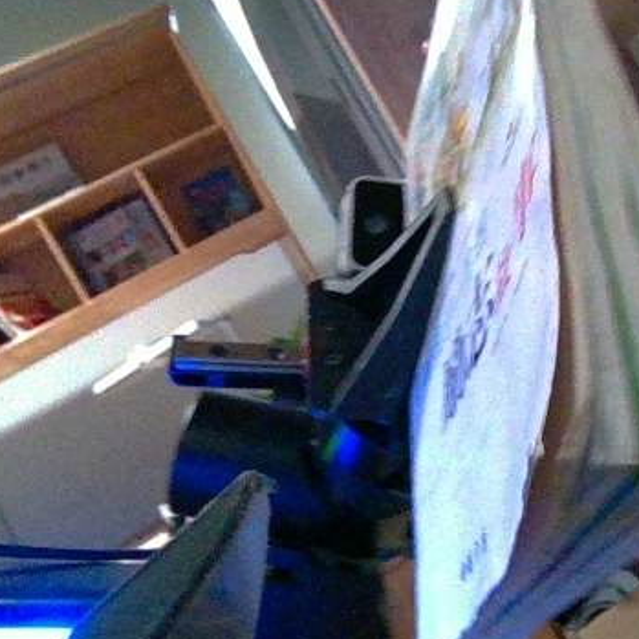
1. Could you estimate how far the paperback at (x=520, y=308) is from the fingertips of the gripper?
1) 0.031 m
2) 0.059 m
1
